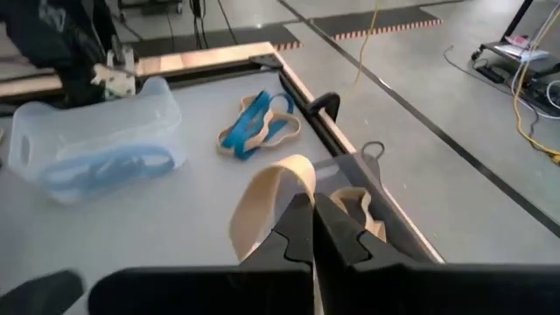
is the spot at pixel column 536, row 241 nearer to camera compared to the spot at pixel column 346, row 44
Answer in JSON.
Answer:
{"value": true}
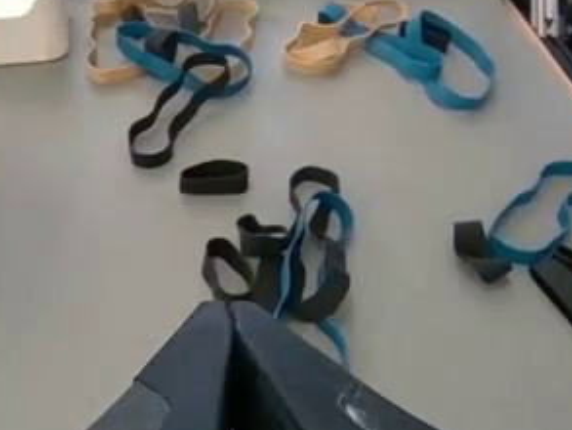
is the spot at pixel column 207, row 403 nearer to camera compared to the spot at pixel column 192, row 112
Answer in JSON.
Answer:
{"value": true}
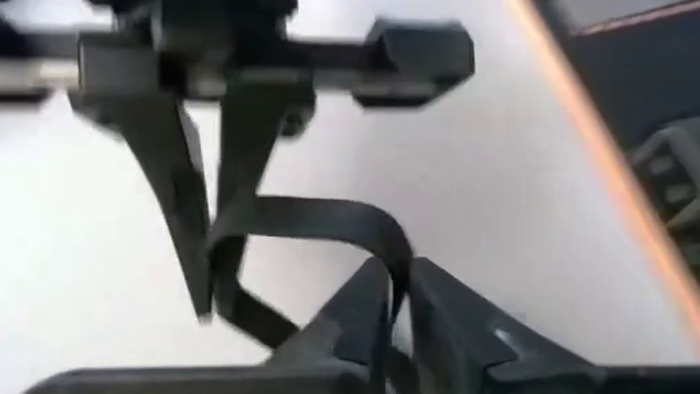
is the spot at pixel column 35, row 305 nearer to camera compared to the spot at pixel column 139, row 0
Answer in JSON.
Answer:
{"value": false}
